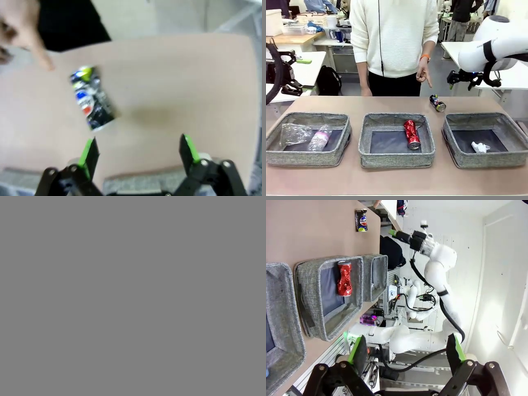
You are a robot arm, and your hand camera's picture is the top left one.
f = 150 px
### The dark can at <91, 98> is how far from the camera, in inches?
Approximately 9.7 inches.

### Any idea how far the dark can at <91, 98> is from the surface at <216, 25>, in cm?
Approximately 134.4 centimeters.

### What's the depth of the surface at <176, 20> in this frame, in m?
Approximately 1.093 meters.

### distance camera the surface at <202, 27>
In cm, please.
Approximately 107.2 centimeters.

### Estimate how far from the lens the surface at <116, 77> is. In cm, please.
Approximately 28.3 centimeters.

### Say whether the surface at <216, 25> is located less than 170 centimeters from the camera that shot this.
Yep.

